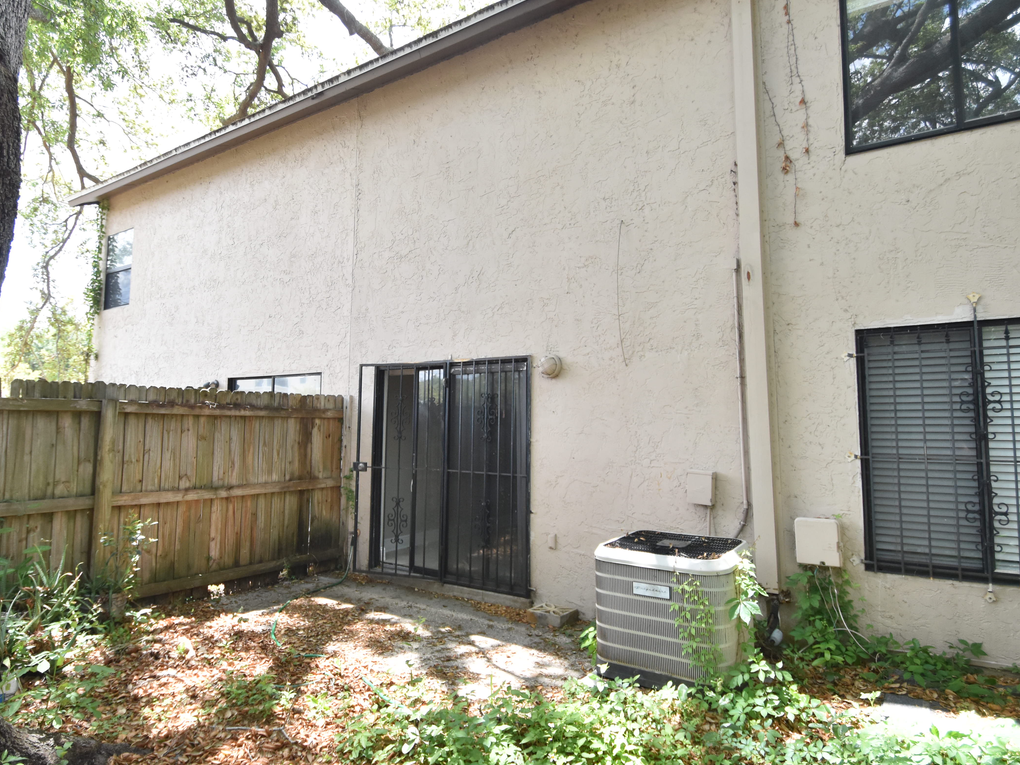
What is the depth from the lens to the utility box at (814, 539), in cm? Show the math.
Edges: (817, 517), (817, 564)
Actual size parallel to the image plane ≈ 30.9 cm
Size in the image = 564 − 517 = 47 px
Focal length ≈ 610 px
Depth = focal length × actual size / size in the image = 610 × 30.9 / 47 = 401.0 cm
